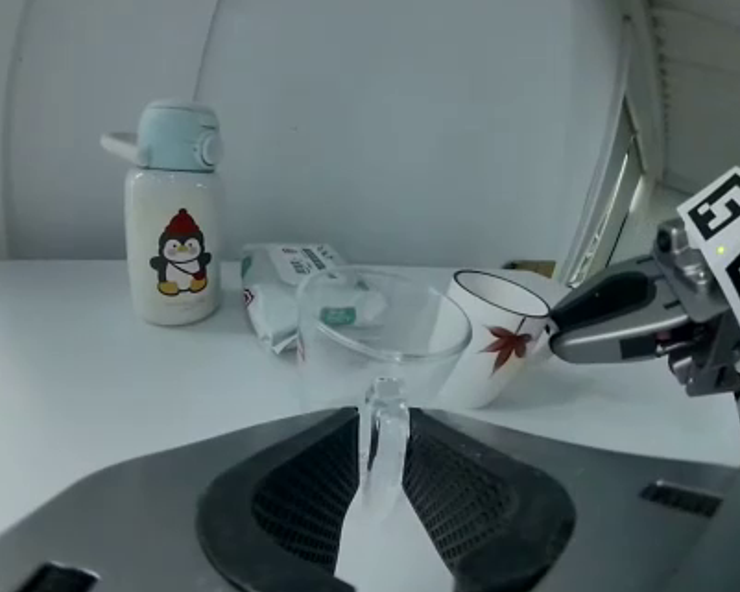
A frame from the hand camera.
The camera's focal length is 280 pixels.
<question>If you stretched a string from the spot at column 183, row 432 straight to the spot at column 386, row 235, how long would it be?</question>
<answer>about 55.1 cm</answer>
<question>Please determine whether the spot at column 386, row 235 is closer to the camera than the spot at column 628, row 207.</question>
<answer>yes</answer>
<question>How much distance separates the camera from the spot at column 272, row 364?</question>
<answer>about 21.1 cm</answer>
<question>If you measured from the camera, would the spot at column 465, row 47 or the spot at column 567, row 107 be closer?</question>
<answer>the spot at column 465, row 47</answer>
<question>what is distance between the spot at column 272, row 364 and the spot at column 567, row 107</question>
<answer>about 136.4 cm</answer>
